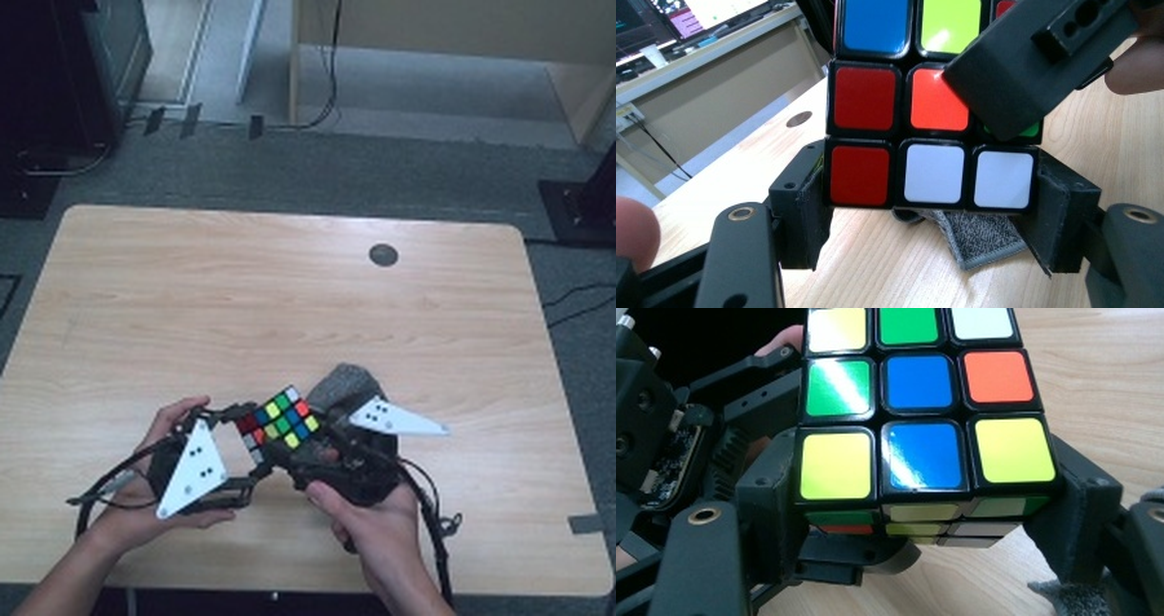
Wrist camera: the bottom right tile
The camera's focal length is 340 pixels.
A gripper closing on the cube at pixel column 921, row 411 needs an opening of about 0.6 in.
